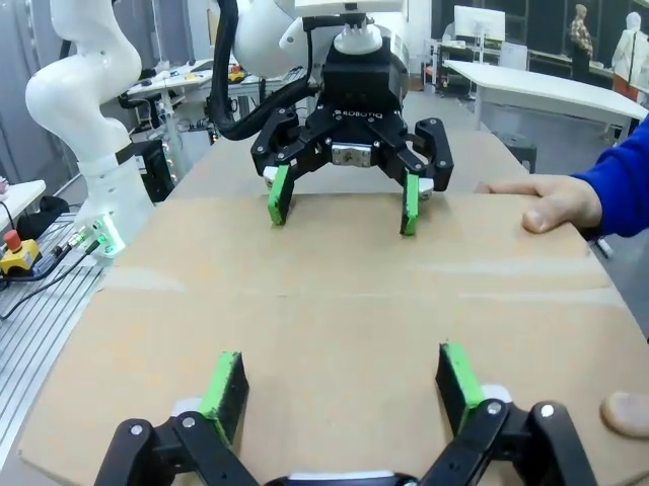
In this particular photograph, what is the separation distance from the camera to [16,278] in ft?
1.873

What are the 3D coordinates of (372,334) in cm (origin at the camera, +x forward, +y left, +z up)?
(17.9, -2.4, -4.1)

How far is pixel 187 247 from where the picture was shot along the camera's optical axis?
0.244m

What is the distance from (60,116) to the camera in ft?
1.393

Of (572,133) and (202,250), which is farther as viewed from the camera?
(572,133)

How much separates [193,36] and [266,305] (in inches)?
223.36

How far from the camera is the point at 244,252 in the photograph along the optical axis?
0.780ft

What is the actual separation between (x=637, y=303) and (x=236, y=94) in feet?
7.790

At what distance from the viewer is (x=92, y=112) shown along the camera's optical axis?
0.474 meters

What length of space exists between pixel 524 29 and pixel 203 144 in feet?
20.655

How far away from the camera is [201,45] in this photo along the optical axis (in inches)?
179.17

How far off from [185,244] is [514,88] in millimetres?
1373

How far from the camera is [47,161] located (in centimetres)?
280.1

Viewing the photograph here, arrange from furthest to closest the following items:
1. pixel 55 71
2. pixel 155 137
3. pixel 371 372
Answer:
pixel 155 137 → pixel 55 71 → pixel 371 372

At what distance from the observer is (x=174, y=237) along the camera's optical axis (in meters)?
0.255

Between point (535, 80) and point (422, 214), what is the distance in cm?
161.9

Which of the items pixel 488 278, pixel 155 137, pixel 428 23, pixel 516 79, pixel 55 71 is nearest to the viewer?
pixel 488 278

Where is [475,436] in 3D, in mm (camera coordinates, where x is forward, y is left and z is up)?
(84, -40, -50)

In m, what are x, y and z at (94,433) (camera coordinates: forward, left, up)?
(0.130, 0.106, -0.084)

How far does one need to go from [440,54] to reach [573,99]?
133.36 inches

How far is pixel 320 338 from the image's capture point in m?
0.179
